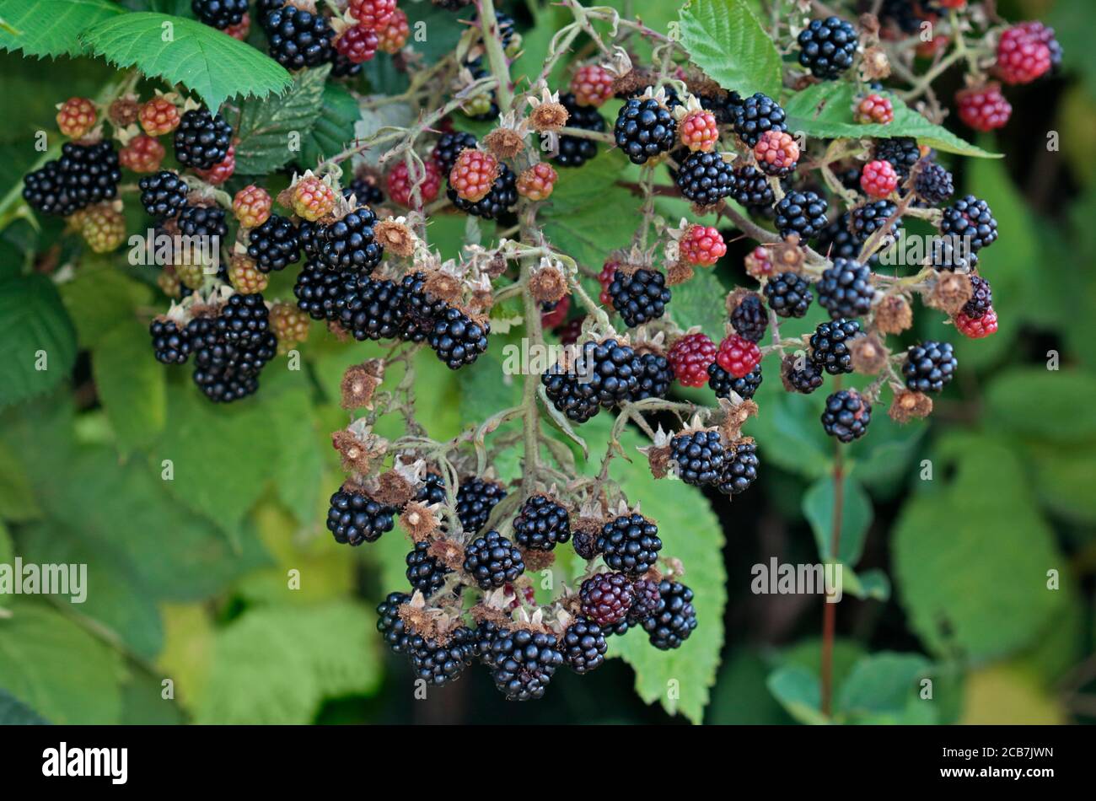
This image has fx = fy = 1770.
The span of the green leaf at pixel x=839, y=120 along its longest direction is 0.067 m.
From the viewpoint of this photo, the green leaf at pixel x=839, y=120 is 0.541 m away.
